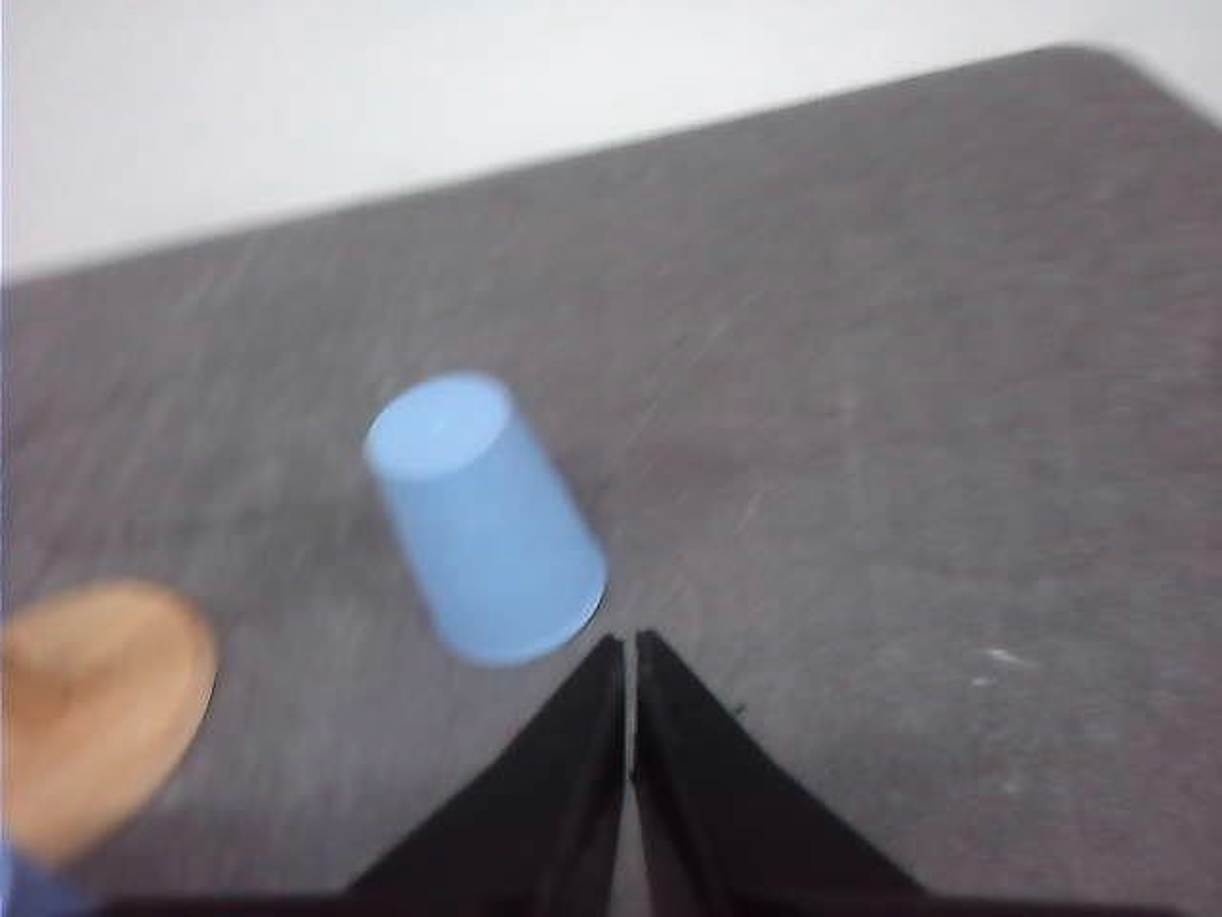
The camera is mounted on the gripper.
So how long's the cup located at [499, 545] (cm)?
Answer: 12.6 centimetres
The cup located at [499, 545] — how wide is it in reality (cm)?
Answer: 7.1 centimetres
